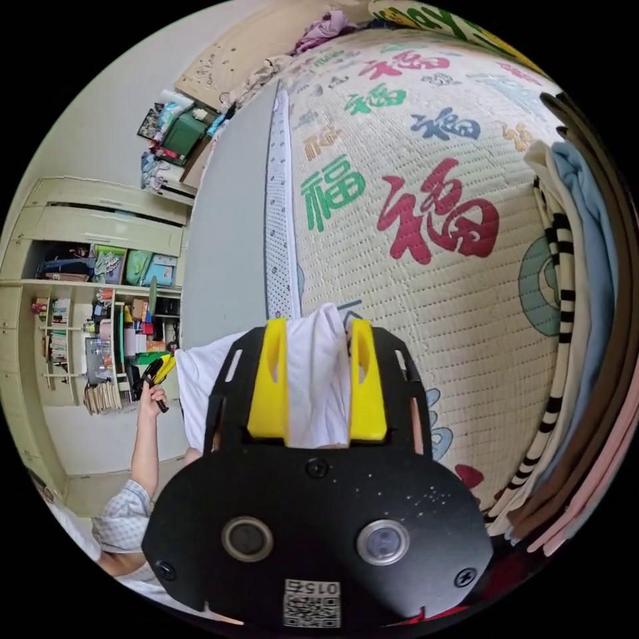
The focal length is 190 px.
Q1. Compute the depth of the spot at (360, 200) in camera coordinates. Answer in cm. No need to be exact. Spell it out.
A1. Twenty-three centimetres

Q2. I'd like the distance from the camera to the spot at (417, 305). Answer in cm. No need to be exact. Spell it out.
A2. Nineteen centimetres

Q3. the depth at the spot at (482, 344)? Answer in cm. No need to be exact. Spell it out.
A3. Fifteen centimetres

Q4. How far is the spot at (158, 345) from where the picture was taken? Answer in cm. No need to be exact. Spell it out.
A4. Two hundred seventeen centimetres

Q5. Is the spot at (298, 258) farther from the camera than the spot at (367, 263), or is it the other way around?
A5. The spot at (298, 258)

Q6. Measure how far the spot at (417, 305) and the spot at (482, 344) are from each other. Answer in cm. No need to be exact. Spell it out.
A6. Eight centimetres

